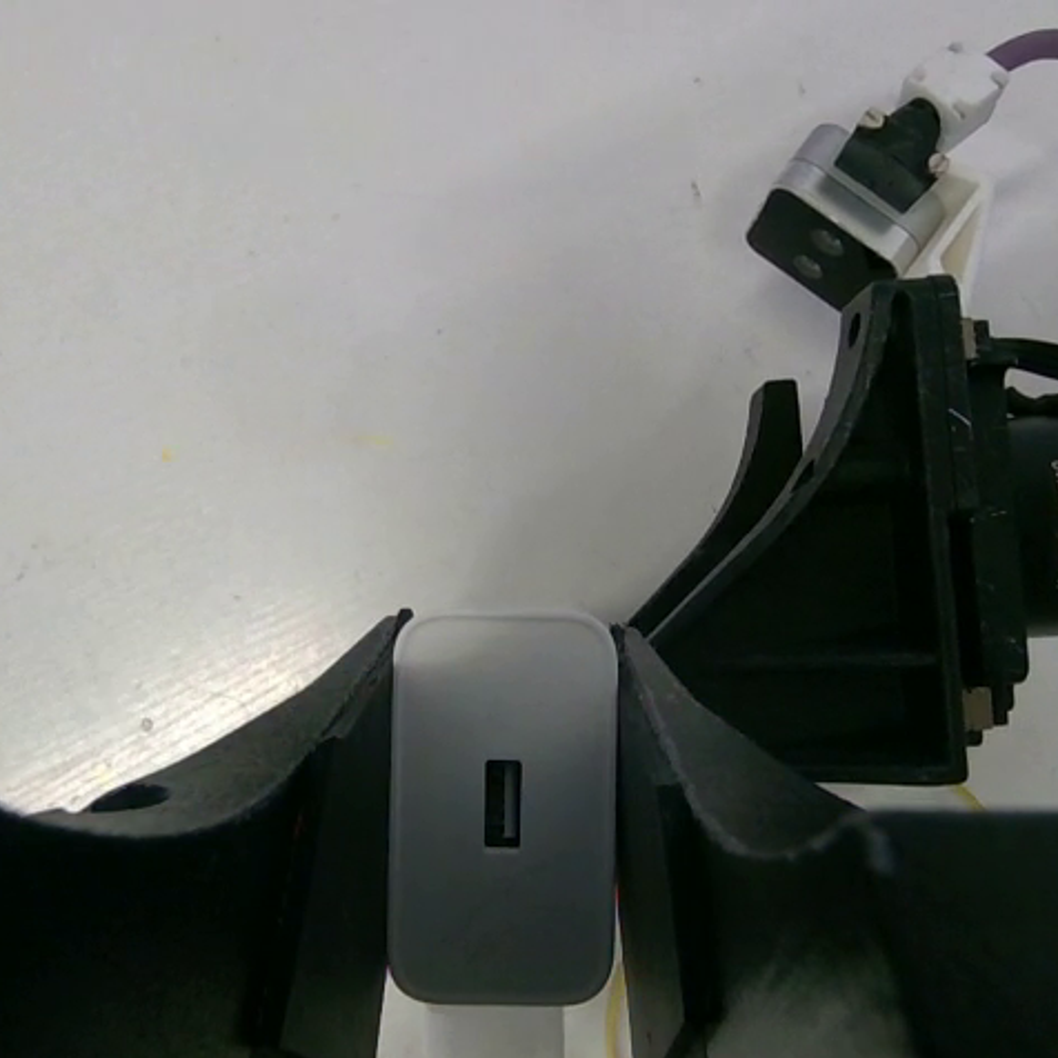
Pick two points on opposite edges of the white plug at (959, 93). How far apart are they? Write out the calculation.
Physical size ≈ 2.0 cm
Opposite edges: (929, 58), (983, 121)
Size in the image = √((983 - 929)² + (121 - 58)²) = 83 px
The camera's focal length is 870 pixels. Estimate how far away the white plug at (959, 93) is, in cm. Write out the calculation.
Distance from the camera = focal length × physical size / size in the image = 870 × 2.0 / 83 = 21.0 cm
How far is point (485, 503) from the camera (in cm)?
30.4
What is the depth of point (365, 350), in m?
0.309
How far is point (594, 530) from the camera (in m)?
0.305
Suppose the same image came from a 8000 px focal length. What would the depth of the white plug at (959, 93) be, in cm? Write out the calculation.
Distance from the camera = focal length × physical size / size in the image = 8000 × 2.0 / 83 = 192.8 cm
